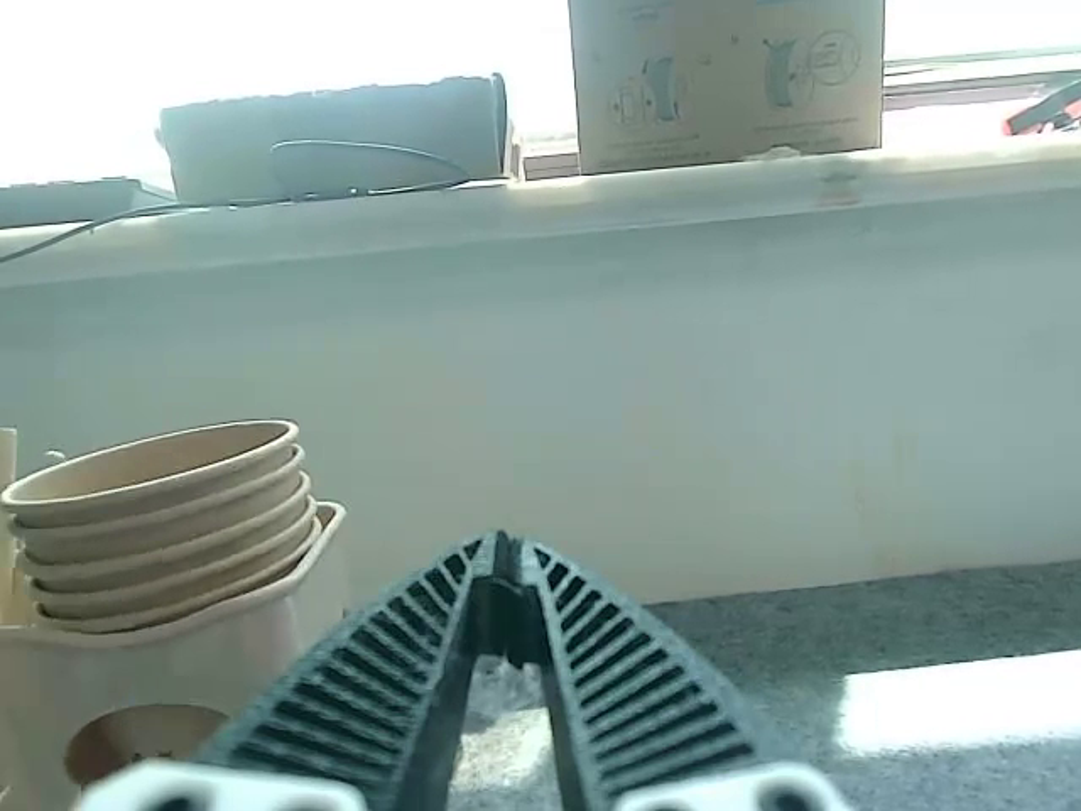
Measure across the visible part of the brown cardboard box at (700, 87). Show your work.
Physical span ≈ 18.8 cm
Edge pixels: (575, 87), (882, 87)
Span in pixels = 882 - 575 = 307 px
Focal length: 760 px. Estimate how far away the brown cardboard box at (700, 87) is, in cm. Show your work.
Distance = focal length × physical span / span in pixels = 760 × 18.8 / 307 = 46.5 cm
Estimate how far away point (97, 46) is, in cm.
75.1
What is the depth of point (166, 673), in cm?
18.4
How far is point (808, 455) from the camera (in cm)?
49.3
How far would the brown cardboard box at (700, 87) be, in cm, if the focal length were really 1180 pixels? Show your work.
Distance = focal length × physical span / span in pixels = 1180 × 18.8 / 307 = 72.3 cm
